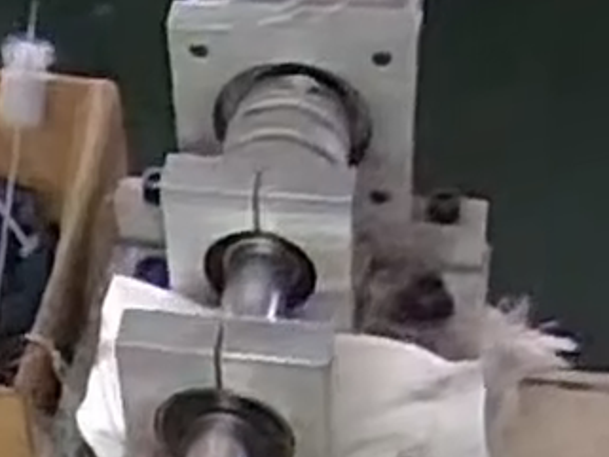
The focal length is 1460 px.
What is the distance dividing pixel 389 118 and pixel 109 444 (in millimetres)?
151

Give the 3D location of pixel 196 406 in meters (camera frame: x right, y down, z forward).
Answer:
(-0.031, 0.052, 0.420)

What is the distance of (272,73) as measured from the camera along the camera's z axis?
0.520m

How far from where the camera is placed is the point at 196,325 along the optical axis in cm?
41.2

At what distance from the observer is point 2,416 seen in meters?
0.506

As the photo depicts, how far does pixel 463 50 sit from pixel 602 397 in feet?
3.281

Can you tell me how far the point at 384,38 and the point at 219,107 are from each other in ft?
0.215

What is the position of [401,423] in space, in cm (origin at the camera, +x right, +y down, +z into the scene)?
(3.2, 6.6, 49.9)

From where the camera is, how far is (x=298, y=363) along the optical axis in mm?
402

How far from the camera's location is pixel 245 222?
18.22 inches

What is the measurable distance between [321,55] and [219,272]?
0.088 m

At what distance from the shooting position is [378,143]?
53.5 cm

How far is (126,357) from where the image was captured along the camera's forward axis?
0.406 meters

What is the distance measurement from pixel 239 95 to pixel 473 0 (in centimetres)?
112.2

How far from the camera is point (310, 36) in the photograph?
50.7 centimetres

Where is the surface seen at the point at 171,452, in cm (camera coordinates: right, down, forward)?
(-3.9, 6.7, 43.1)

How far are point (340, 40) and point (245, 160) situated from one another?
0.200ft

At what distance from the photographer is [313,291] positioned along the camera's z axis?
18.84 inches
